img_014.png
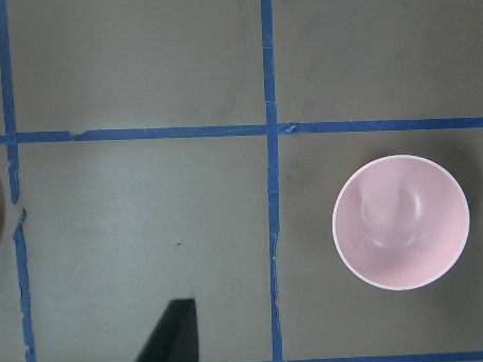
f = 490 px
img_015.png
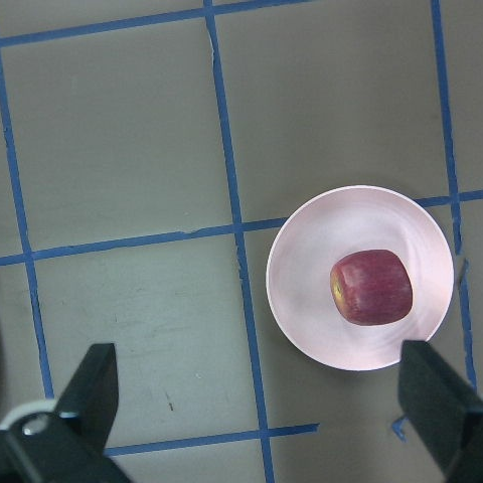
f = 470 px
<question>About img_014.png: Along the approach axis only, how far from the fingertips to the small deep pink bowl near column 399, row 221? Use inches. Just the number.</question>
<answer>12.2</answer>
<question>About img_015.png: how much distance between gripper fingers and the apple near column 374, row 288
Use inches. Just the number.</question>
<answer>12.3</answer>
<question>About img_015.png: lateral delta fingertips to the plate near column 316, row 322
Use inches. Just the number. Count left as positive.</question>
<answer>-3.3</answer>
